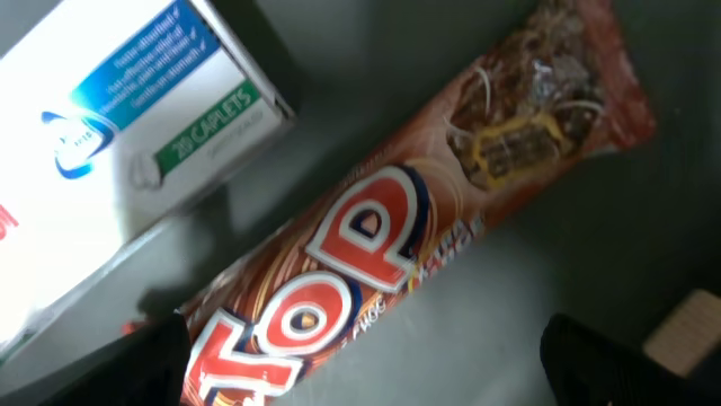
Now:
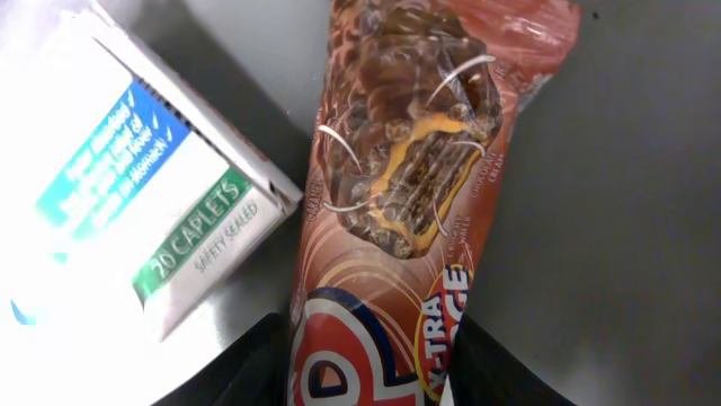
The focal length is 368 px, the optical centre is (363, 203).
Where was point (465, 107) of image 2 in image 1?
moved
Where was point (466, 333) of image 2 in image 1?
on the gripper
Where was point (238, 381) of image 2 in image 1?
on the gripper
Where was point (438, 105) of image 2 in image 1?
moved
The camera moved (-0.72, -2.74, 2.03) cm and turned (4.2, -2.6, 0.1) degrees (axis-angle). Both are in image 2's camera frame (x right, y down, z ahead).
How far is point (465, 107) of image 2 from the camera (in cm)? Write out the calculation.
Same point in image 1: it moved, so can't triangulate
Estimated depth ≈ 6.8 cm
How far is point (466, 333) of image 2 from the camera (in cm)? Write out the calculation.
Same point in image 1: it moves with the camera, so can't triangulate
Estimated depth ≈ 7.8 cm
